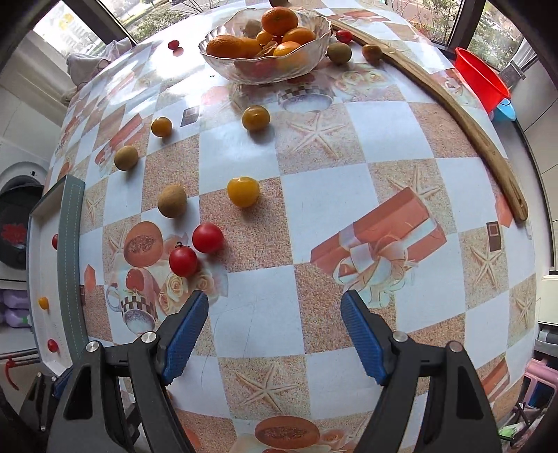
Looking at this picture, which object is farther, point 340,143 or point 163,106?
point 163,106

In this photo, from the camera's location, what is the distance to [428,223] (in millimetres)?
126

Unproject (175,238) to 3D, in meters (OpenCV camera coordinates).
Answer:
(-0.079, 0.000, 0.160)

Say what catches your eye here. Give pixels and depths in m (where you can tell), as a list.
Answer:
- washing machine [17, 216]
- red basin [481, 78]
- wooden strip [464, 115]
- yellow tomato [243, 191]: 0.137 m
- brown fruit [172, 206]: 0.144 m

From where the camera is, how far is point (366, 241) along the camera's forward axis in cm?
13.4

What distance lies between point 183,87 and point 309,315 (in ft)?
0.880

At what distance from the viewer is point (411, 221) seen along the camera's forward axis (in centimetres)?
12.9

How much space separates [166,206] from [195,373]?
5.27 inches

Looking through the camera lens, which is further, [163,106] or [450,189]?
[163,106]

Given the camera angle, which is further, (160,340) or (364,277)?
(364,277)

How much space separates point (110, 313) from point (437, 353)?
0.260 m

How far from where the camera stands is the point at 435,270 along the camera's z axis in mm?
121

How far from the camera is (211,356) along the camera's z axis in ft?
0.463

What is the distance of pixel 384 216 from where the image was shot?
0.134 metres

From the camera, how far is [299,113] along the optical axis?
157 millimetres

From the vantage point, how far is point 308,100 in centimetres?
15.8

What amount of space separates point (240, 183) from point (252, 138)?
0.171 feet

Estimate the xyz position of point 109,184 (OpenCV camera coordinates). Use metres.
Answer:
(-0.191, -0.063, 0.189)
